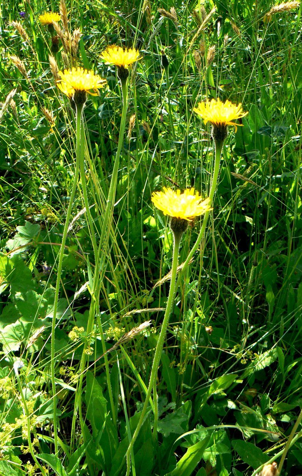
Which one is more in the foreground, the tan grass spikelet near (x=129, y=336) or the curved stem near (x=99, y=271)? tan grass spikelet
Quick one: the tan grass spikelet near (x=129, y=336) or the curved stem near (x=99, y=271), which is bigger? curved stem
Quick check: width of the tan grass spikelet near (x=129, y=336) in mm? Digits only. 6
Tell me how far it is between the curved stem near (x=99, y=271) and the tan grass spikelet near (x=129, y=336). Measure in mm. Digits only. 110
